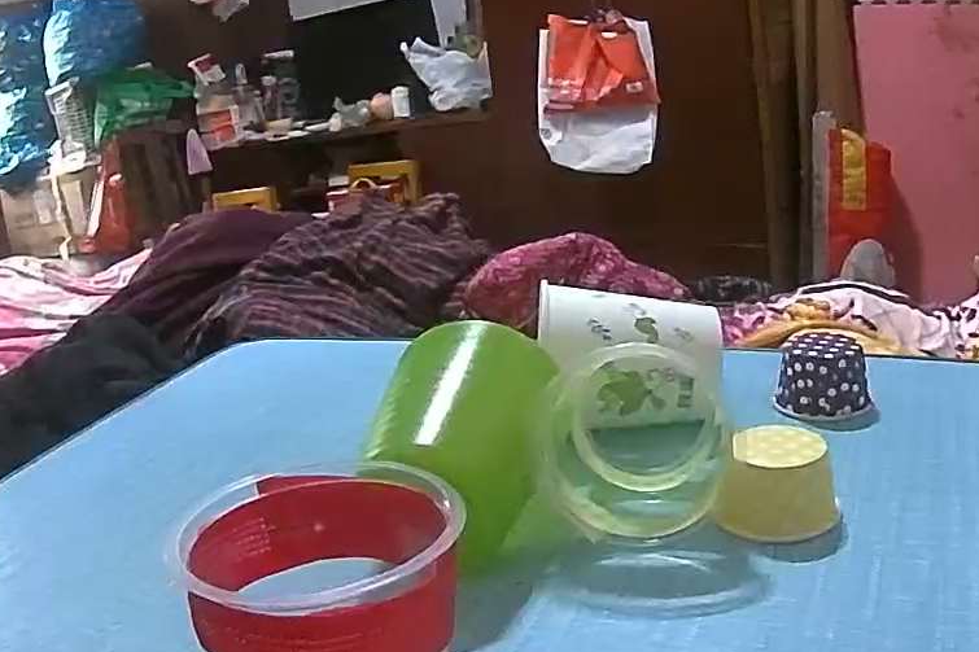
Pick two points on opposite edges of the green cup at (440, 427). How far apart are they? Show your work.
True size ≈ 6.1 cm
Opposite edges: (381, 400), (533, 470)
Size in the image = sqrt((533 - 381)^2 + (470 - 400)^2) = 167 px
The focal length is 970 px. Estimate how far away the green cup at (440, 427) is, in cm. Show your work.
Depth = focal length * true size / size in the image = 970 * 6.1 / 167 = 35.4 cm
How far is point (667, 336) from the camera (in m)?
0.42
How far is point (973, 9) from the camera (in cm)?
237.4
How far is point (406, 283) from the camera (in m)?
1.49
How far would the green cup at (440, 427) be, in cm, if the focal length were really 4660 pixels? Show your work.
Depth = focal length * true size / size in the image = 4660 * 6.1 / 167 = 170.2 cm
